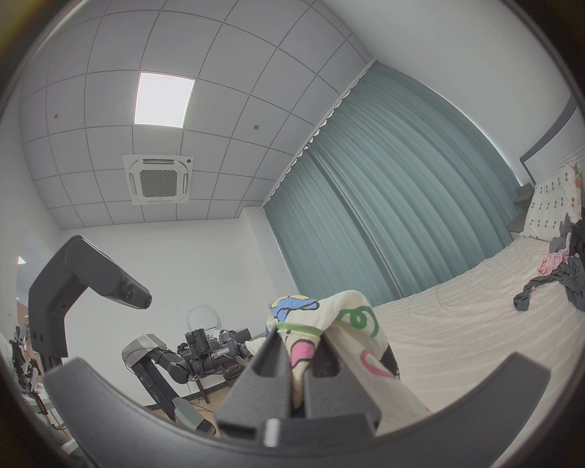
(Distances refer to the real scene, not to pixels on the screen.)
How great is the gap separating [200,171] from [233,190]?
72.9 cm

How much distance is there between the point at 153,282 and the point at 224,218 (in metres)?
1.88

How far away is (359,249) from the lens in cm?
188.4

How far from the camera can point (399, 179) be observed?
145.8 cm

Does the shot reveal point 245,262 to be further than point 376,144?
Yes

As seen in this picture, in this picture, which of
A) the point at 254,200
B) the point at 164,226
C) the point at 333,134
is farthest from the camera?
the point at 254,200

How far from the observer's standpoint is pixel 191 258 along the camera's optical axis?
2.43m

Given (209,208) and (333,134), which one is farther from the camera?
(209,208)

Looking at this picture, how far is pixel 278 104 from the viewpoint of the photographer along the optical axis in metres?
1.64

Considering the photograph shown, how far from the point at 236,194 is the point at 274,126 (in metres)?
1.41

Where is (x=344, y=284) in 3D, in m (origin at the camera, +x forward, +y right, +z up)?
(2.081, 0.736, -0.703)

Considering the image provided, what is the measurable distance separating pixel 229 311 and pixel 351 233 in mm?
2190

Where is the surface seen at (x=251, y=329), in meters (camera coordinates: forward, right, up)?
(2.291, -0.657, -1.556)

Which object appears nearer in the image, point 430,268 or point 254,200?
point 430,268

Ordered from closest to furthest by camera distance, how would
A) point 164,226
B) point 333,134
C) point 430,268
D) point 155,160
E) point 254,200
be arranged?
point 430,268, point 155,160, point 333,134, point 164,226, point 254,200

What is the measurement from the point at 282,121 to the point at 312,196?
118.8 cm

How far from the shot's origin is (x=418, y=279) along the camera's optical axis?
53.95 inches

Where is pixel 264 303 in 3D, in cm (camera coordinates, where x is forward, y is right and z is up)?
(262.9, -47.4, -122.3)

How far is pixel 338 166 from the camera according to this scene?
2018 mm

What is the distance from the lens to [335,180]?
2080mm

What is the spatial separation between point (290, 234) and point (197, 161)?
1.92 meters

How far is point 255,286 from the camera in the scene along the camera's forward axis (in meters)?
2.76

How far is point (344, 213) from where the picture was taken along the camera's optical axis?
2.02 m
